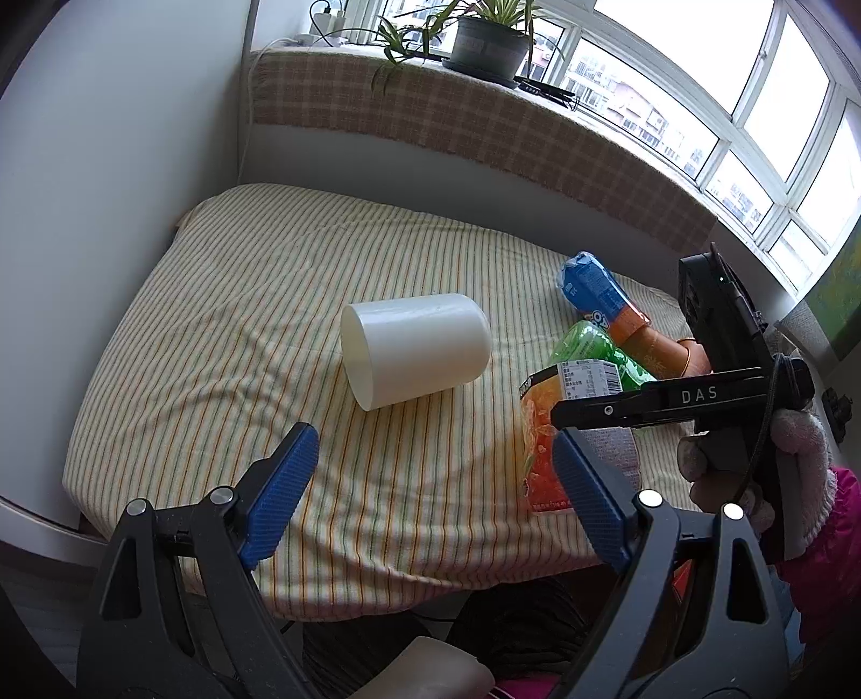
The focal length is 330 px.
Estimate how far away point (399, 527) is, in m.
0.189
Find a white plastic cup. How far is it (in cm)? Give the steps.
Position in the image: (417, 347)
Edges: (403, 298), (430, 394)
Span in the image = sqrt((430 - 403)^2 + (394 - 298)^2) = 100 px
Real span ≈ 6.8 cm
Depth = focal length * real span / span in the image = 330 * 6.8 / 100 = 22.4 cm
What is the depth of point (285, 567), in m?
0.153
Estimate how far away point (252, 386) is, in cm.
21.9
